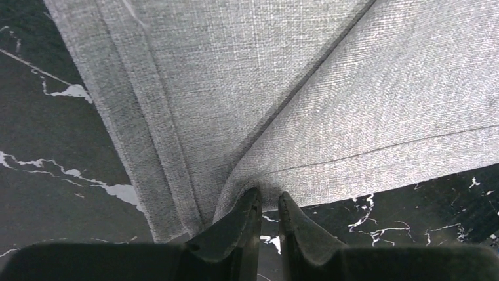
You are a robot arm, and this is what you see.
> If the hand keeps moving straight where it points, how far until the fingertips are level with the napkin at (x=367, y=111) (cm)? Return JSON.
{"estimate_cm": 2.1}
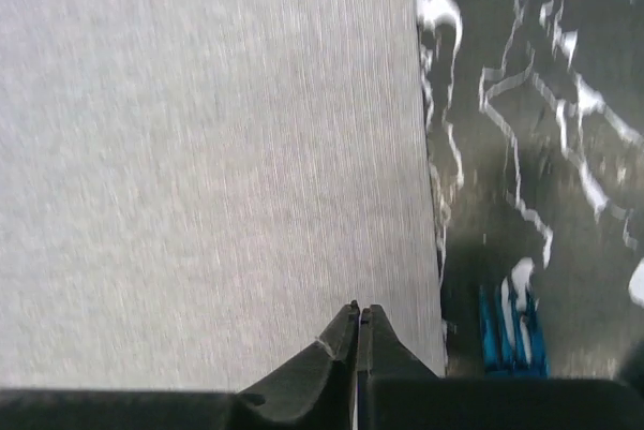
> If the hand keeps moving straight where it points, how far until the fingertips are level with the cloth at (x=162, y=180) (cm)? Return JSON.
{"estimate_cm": 8.2}
